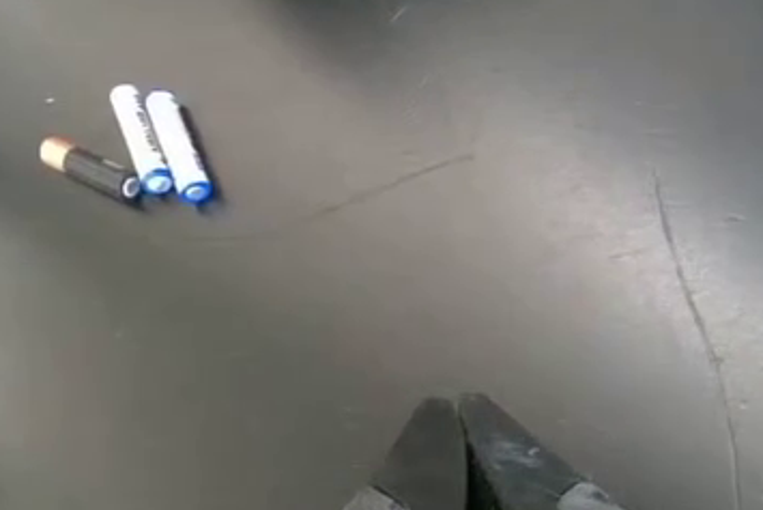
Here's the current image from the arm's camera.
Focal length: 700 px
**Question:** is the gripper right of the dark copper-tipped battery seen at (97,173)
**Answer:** yes

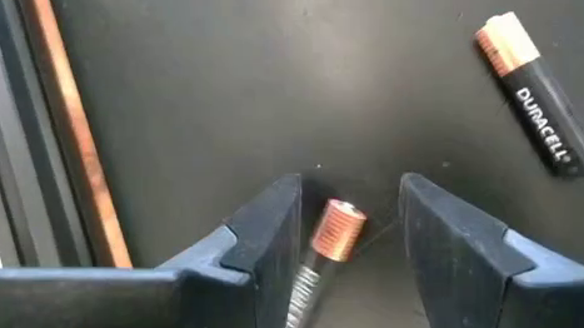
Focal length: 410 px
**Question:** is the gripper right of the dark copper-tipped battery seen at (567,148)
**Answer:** no

